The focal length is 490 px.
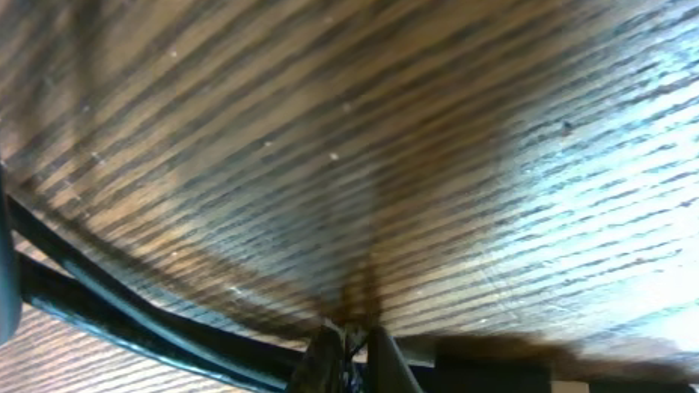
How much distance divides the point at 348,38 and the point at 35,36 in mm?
48

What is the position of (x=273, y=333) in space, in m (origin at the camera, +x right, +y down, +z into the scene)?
(-0.017, 0.030, 0.111)

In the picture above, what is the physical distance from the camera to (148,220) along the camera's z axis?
0.094m

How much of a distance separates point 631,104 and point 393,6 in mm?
33

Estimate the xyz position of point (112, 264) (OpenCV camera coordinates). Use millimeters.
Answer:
(-50, 14, 106)

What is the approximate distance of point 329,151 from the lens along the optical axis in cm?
7.5

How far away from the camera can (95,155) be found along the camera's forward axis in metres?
0.086

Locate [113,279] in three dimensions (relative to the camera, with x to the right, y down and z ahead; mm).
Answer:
(-51, 18, 108)

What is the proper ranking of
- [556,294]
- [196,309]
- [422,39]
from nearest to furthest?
1. [422,39]
2. [556,294]
3. [196,309]

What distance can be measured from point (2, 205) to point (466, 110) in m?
0.080

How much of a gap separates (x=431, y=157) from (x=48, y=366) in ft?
0.447

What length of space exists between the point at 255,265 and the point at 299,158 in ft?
0.096

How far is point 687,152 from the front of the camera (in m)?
0.063

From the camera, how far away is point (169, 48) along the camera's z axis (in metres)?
0.069

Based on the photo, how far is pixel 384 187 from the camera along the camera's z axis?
0.254ft

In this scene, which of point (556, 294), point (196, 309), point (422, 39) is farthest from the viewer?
point (196, 309)

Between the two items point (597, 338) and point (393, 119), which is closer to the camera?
point (393, 119)

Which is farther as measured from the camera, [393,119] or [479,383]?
[479,383]

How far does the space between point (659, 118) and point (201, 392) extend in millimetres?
128

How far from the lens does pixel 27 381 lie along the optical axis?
0.516 feet

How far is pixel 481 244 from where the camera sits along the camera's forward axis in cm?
8.1

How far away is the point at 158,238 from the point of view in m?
0.098
